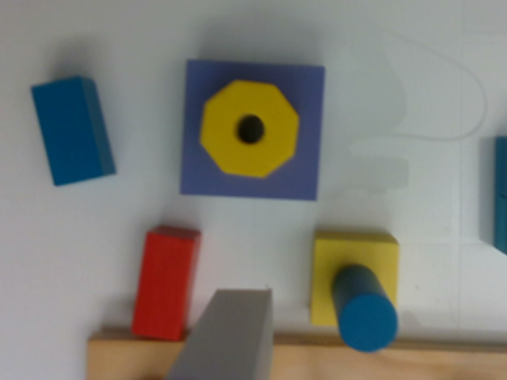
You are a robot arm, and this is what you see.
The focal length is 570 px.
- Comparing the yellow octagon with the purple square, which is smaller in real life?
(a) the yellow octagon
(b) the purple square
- (a)
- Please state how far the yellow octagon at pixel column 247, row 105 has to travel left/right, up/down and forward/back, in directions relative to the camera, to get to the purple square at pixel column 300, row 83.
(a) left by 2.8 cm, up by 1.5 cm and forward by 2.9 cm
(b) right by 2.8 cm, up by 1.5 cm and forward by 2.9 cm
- (b)
